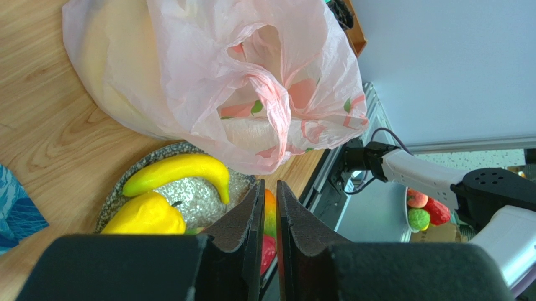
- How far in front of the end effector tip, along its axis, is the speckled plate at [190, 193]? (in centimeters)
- That'd be 13 centimeters.
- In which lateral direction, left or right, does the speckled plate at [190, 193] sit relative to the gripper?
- Pretty sure it's left.
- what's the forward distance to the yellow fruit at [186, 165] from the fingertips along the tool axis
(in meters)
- Approx. 0.14 meters.
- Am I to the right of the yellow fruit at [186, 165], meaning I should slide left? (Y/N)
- Y
